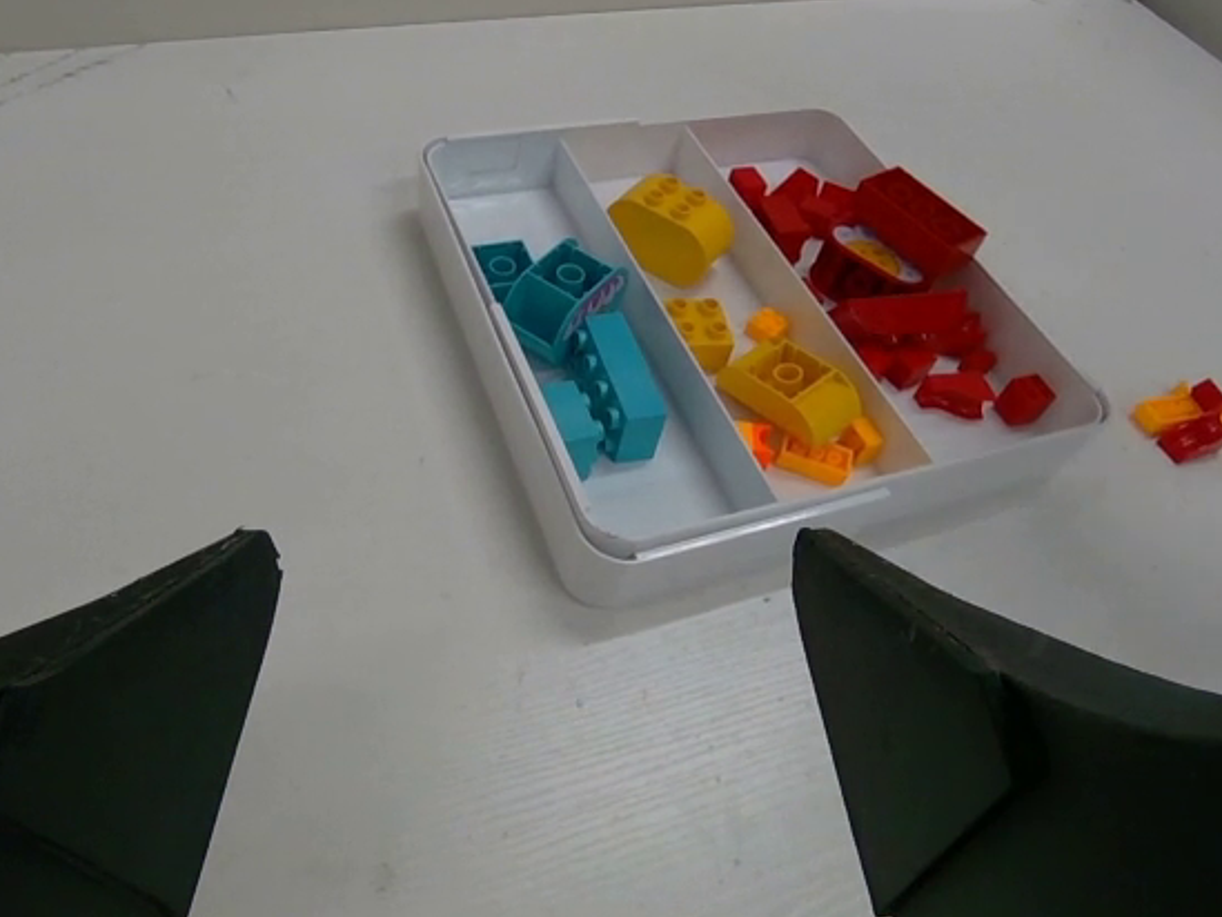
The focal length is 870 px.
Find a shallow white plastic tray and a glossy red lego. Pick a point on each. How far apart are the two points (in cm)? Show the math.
Shallow white plastic tray: pixel (479, 185), depth: about 49.0 cm
Glossy red lego: pixel (895, 205), depth: about 45.0 cm
Difference in the image plane: about 22.1 cm
Depth difference = 49.0 - 45.0 = 4.0 cm
Straight-line distance = sqrt(difference in the image plane^2 + depth difference^2) = sqrt(22.1^2 + 4.0^2) = 22.5 cm
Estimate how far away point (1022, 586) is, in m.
0.387
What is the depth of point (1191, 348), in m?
0.500
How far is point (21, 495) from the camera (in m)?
0.353
